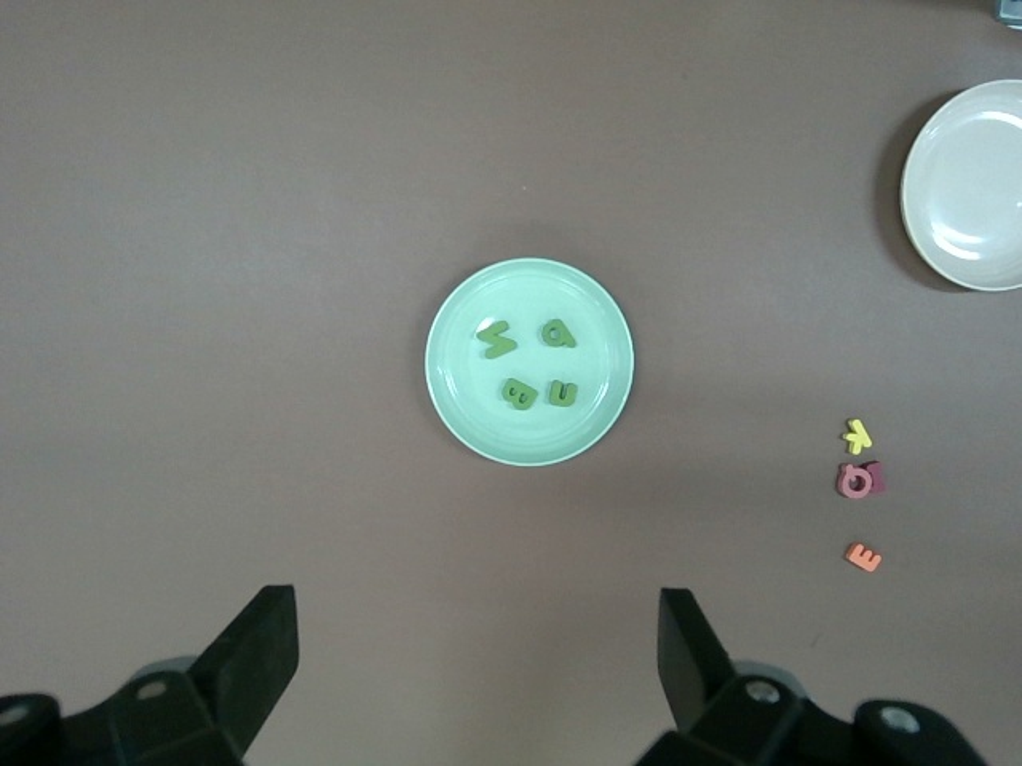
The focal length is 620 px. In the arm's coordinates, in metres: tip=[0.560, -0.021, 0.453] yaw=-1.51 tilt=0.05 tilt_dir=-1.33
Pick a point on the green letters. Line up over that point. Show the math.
Green letters: at (518, 393)
Spot straight below the gripper: (485, 416)
Gap right in the picture ≈ 0.032 m
Gap up in the picture ≈ 0.023 m
Picture right, in the arm's axes = (cos(yaw), sin(yaw)) = (cos(-1.51), sin(-1.51)) = (0.061, -0.998)
Picture up, in the arm's axes = (-sin(yaw), cos(yaw)) = (0.998, 0.061)
Move = gap right × picture right + gap up × picture up = 0.032 × (0.061, -0.998) + 0.023 × (0.998, 0.061) = (0.025, -0.031) m
Target = tip + move = (0.560, -0.021) + (0.025, -0.031) = (0.585, -0.052) m
Length of the move = √(0.025² + (-0.031)²) = 0.040 m
Lined up already (within 0.02 m)? 0.040 ≥ 0.02, so no
